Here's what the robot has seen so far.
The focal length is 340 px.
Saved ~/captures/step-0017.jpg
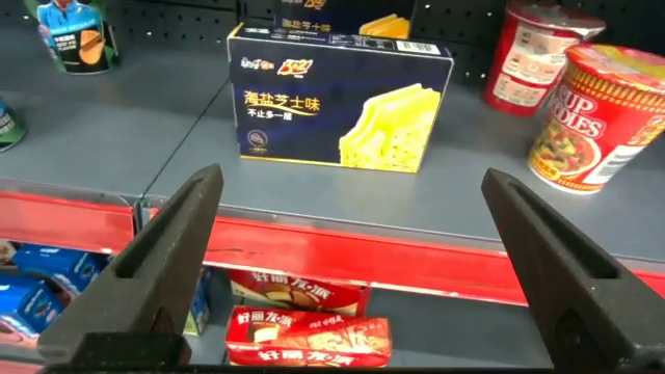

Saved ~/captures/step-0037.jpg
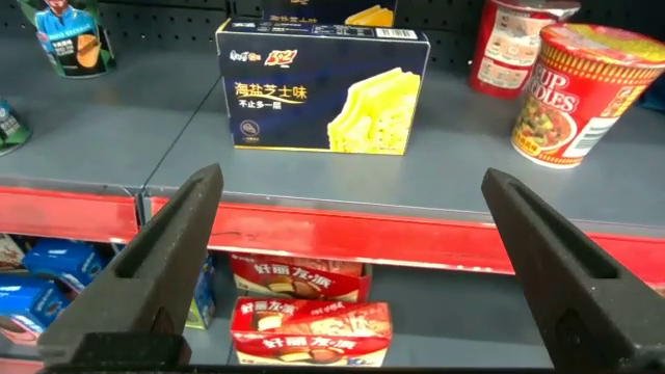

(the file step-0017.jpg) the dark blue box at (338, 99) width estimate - 4.0 inches.
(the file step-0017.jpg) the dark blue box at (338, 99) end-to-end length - 6.1 inches.
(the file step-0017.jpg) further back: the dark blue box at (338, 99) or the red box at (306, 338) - The red box.
